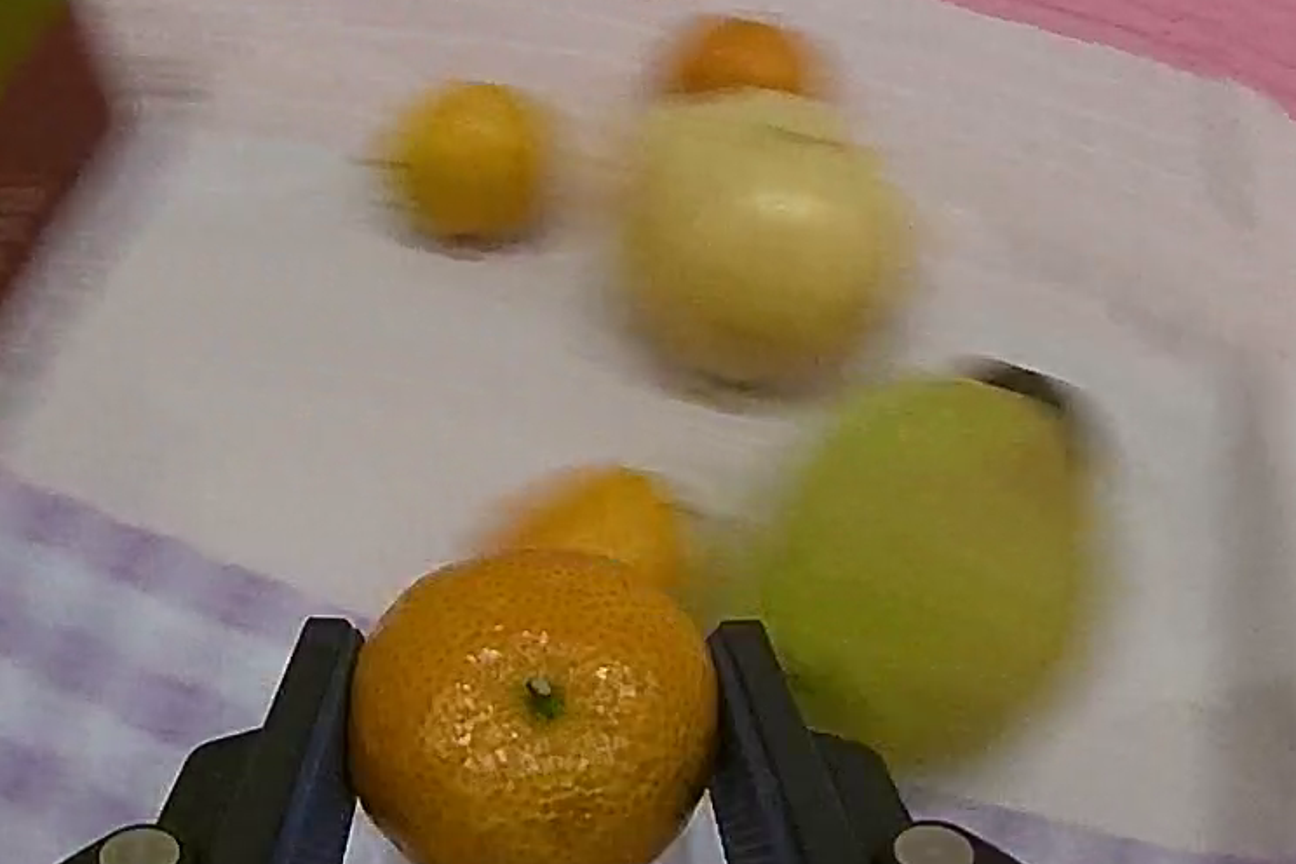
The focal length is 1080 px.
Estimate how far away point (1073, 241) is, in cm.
24.6
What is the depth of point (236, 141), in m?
0.279
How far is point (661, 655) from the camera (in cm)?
10.2
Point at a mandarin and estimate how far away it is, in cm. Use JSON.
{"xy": [533, 729], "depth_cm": 9.6}
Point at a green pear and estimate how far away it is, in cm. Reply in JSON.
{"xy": [922, 572], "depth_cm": 14.0}
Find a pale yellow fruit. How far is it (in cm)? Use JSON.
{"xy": [756, 241], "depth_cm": 19.9}
